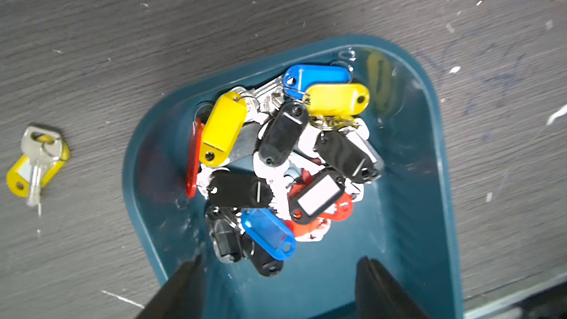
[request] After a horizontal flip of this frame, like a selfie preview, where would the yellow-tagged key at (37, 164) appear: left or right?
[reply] Right
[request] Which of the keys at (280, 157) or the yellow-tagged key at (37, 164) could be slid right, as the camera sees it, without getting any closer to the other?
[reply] The keys
